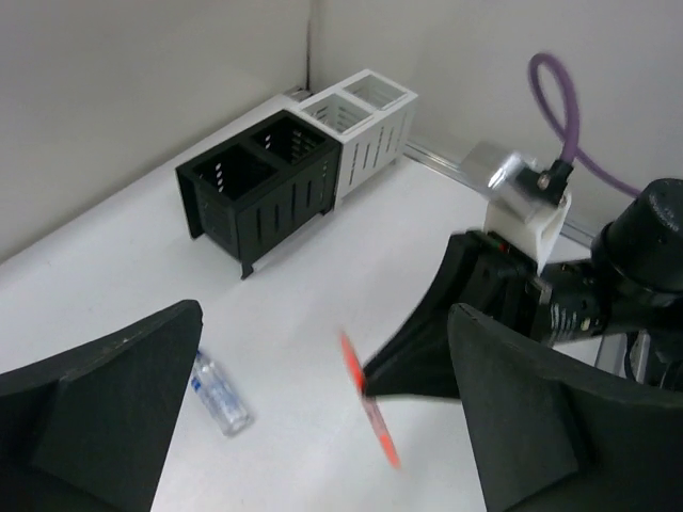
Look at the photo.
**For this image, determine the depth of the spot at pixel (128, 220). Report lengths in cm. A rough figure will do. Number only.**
60

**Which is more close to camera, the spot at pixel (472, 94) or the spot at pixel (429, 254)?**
spot at pixel (429, 254)

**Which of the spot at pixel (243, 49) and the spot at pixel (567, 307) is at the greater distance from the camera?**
spot at pixel (243, 49)

